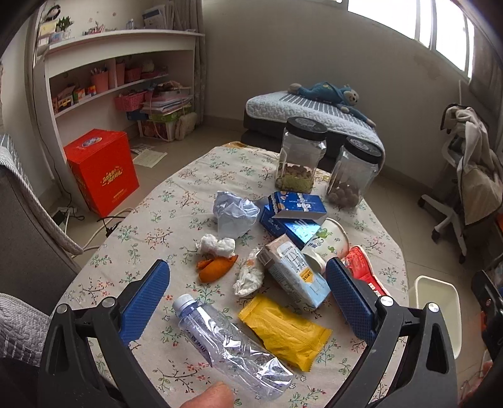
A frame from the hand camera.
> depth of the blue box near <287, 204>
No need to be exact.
34 cm
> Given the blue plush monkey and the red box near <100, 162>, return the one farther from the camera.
The blue plush monkey
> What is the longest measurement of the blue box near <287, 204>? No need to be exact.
10 cm
